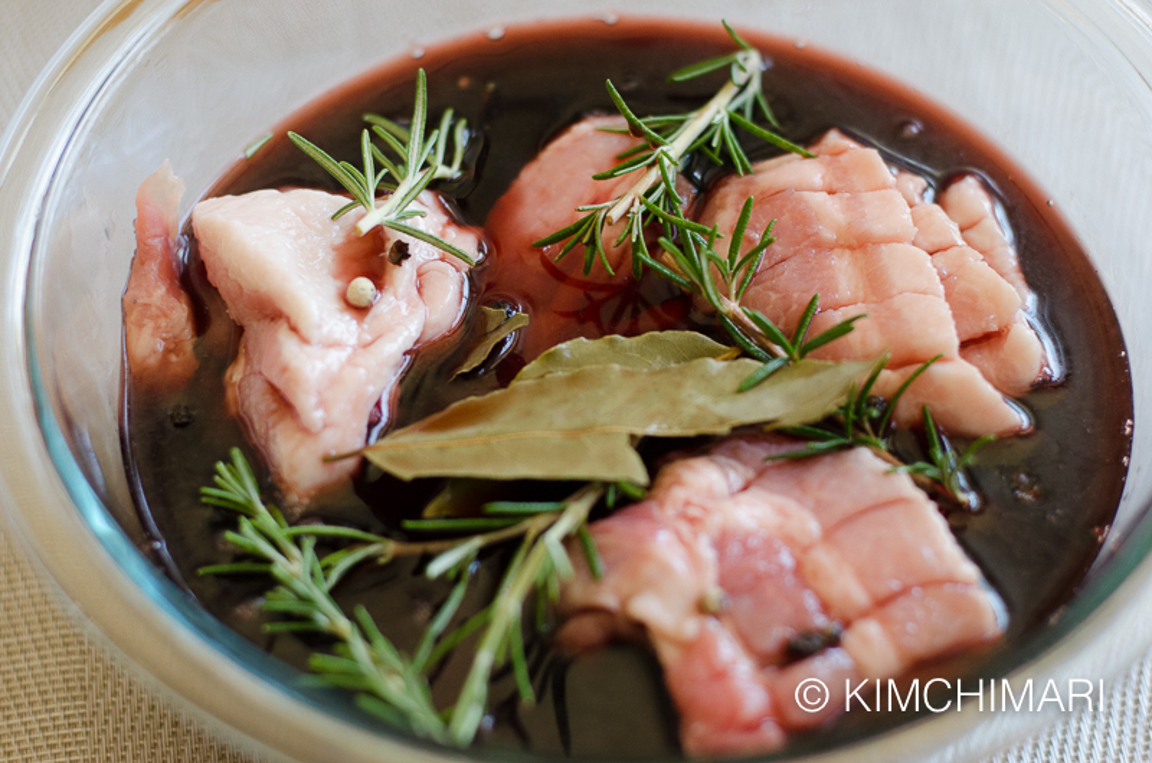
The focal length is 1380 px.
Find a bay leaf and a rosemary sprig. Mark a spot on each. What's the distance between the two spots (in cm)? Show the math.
Bay leaf: at (606, 419), depth ≈ 22.1 cm
Rosemary sprig: at (363, 638), depth ≈ 22.2 cm
Gap across the image ≈ 5.3 cm
Depth gap = 22.2 - 22.1 = 0.1 cm
Straight-line distance = √(gap across the image² + depth gap²) = √(5.3² + 0.1²) = 5.3 cm
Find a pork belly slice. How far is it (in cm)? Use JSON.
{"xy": [775, 588], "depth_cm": 21.5}
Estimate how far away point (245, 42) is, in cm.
30.8
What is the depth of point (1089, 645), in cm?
20.8
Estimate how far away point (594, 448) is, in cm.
21.7
